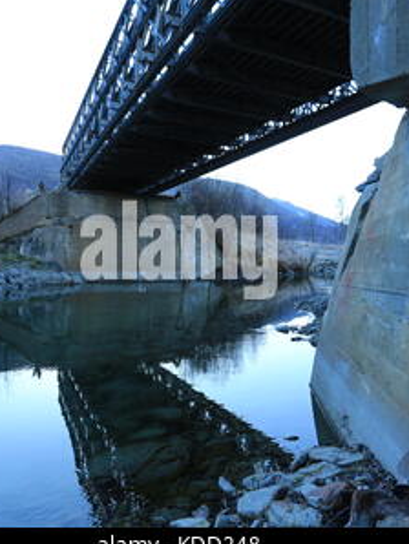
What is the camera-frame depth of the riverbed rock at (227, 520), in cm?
315.9
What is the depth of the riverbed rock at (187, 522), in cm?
320.1
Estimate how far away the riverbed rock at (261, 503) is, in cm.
329.7
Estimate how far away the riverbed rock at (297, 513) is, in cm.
295.3
